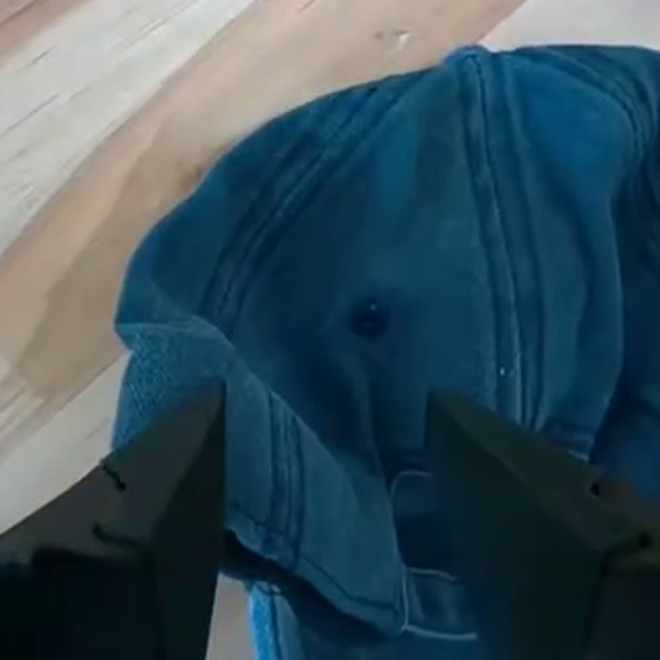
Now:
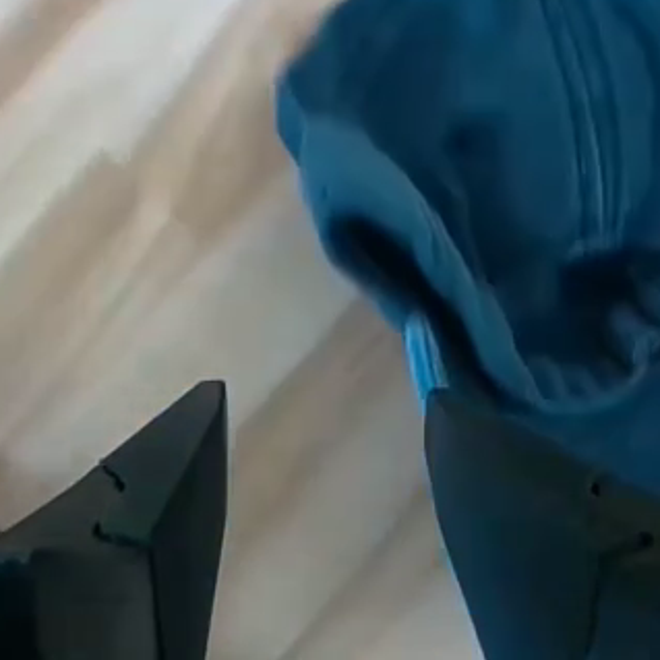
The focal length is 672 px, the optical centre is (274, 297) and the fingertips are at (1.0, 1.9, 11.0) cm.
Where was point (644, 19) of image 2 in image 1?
[582, 212]
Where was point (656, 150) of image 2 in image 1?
[583, 353]
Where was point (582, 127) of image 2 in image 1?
[504, 324]
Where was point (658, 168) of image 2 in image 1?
[584, 372]
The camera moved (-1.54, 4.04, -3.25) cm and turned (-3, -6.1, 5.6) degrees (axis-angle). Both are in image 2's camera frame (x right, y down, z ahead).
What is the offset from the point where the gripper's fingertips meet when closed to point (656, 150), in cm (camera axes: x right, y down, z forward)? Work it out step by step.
In image 1: (583, 353)
Lens distortion: small
Corrected for the turn = (583, 353) rotated by (3, 6.1, -5.6) degrees = (676, 284)
Shift in y = 284 - 150 = 134 px
Pixels from centre = 284 - 297 = -13 px
Depth = (focal length * move down - pixels from centre * move ahead) / shift = (672 * 4.04 - (-13) * (-3.25)) / 134 = (2714.88 - 42.25) / 134 = 2672.63 / 134 = 19.9 cm
Right of the camera = (x - centre x) * depth / focal length = (656 - 274) * 19.9 / 672 = 11.3 cm
Down from the camera = (y - centre y) * depth / focal length = (150 - 297) * 19.9 / 672 = -4.4 cm
From the fingertips = (right, down, depth) - fingertips = (11.3, -4.4, 19.9) - (1.0, 1.9, 11.0) = (10.3, -6.3, 8.9) cm
Between the fingers? no
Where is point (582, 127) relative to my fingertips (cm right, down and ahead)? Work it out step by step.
In image 1: (504, 324)
Lens distortion: small
Corrected for the turn = (504, 324) rotated by (3, 6.1, -5.6) degrees = (587, 262)
Shift in y = 262 - 127 = 135 px
Pixels from centre = 262 - 297 = -35 px
Depth = (focal length * move down - pixels from centre * move ahead) / shift = (672 * 4.04 - (-35) * (-3.25)) / 135 = (2714.88 - 113.75) / 135 = 2601.13 / 135 = 19.3 cm
Right of the camera = (x - centre x) * depth / focal length = (582 - 274) * 19.3 / 672 = 8.8 cm
Down from the camera = (y - centre y) * depth / focal length = (127 - 297) * 19.3 / 672 = -4.9 cm
From the fingertips = (right, down, depth) - fingertips = (8.8, -4.9, 19.3) - (1.0, 1.9, 11.0) = (7.8, -6.8, 8.3) cm
Between the fingers? no
